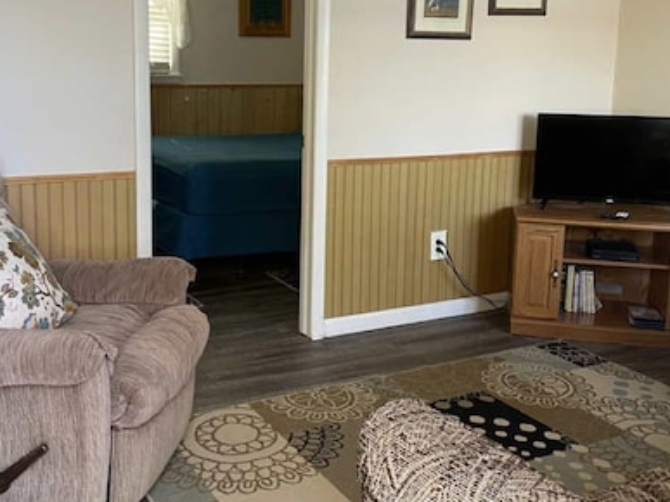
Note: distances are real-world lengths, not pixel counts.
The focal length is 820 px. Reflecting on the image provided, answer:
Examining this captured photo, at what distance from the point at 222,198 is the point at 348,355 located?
142 cm

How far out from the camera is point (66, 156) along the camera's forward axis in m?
3.29

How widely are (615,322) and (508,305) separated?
592 mm

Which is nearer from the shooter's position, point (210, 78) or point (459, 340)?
point (459, 340)

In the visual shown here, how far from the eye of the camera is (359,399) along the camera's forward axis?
3.36m

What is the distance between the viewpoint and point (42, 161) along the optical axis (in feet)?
10.6

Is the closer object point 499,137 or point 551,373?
point 551,373

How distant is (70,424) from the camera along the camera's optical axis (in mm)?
2258

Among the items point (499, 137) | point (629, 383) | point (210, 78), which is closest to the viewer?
point (629, 383)

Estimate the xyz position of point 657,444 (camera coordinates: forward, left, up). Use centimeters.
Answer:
(306, -115, -69)

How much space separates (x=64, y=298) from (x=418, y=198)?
2008 mm

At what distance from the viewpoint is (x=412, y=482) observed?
1438 mm

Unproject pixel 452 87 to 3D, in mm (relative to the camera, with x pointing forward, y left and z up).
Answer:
(4167, -599, 834)

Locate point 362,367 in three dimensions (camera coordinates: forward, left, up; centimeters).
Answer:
(370, -12, -51)

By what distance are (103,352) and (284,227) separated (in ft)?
9.30

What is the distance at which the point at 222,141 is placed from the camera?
5865mm

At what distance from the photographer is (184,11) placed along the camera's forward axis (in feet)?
21.5

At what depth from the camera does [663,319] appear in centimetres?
411

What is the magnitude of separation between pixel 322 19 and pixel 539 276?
164 cm

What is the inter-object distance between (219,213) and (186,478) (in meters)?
2.31

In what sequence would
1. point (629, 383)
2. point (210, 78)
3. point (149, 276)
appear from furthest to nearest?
point (210, 78) → point (629, 383) → point (149, 276)

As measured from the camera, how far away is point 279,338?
4015 mm

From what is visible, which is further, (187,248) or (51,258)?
(187,248)
